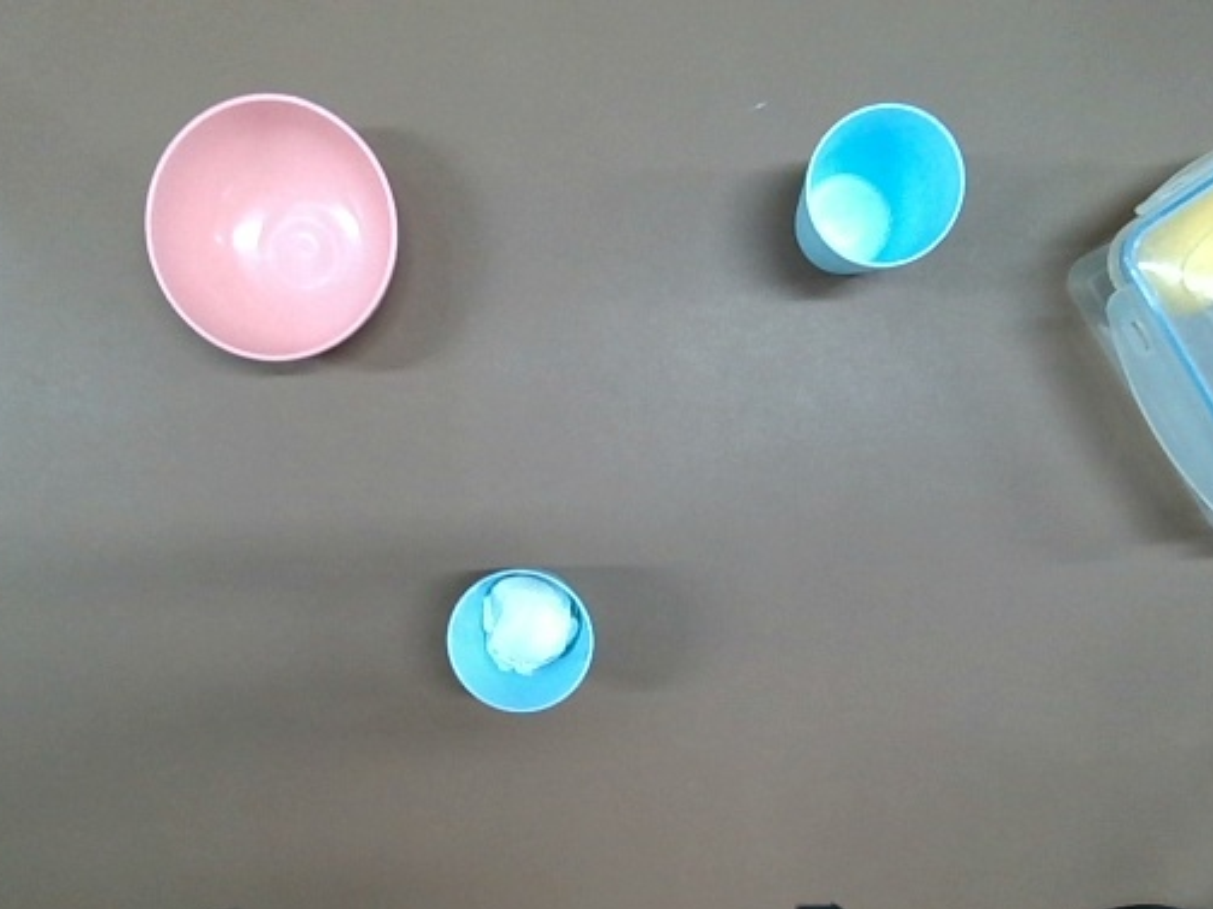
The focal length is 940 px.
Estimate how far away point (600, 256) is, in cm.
53.1
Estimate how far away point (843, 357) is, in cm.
53.5
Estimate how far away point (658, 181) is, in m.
0.52
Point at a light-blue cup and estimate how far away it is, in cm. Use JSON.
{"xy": [882, 193], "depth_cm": 51.4}
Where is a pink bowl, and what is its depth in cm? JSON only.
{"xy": [273, 217], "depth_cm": 52.4}
